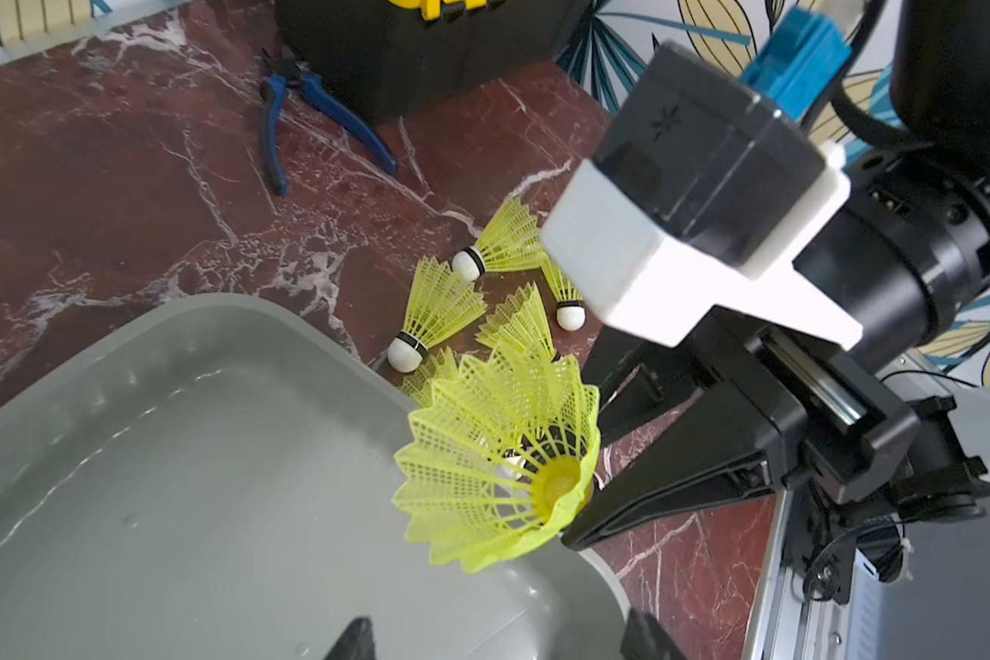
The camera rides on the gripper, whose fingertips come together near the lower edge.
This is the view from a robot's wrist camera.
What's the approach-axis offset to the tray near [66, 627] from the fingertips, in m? 0.108 m.
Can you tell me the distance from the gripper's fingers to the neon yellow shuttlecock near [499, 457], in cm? 7.0 cm.
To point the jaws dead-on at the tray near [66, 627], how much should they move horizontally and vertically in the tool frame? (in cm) Left by 22.1 cm, down by 14.7 cm.
